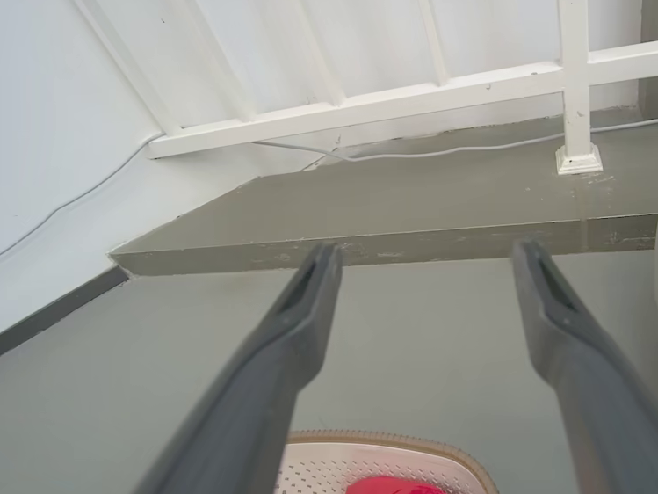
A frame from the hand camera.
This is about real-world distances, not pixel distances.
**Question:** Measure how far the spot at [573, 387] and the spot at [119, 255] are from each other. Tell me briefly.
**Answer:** About 44.5 inches apart.

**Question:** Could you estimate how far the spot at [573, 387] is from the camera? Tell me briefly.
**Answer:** Looks like 2.7 inches.

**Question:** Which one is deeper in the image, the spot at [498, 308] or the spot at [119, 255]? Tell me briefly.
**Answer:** The spot at [119, 255].

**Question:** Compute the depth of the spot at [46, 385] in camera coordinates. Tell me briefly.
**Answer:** Looks like 37.0 inches.

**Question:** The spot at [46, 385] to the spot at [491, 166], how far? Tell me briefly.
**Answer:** Around 37.7 inches, point to point.

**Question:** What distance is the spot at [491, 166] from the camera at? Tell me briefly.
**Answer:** Estimated at 30.3 inches.

